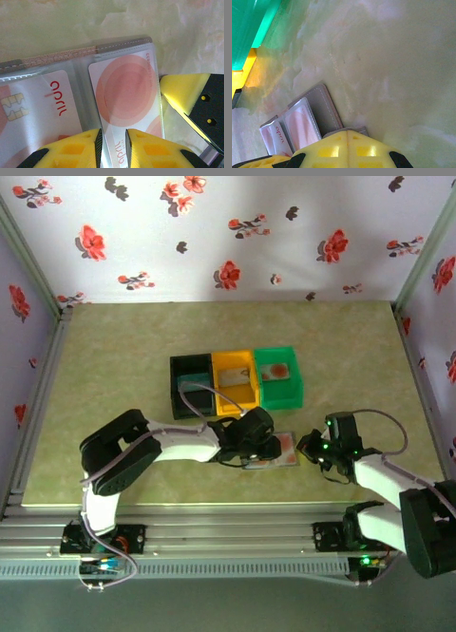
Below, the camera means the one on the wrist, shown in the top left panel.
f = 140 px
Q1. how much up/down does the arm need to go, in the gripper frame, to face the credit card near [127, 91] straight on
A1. up: 1.8 centimetres

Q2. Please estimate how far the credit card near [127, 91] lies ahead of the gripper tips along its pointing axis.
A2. 1.9 centimetres

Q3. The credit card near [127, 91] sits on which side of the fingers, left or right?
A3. right

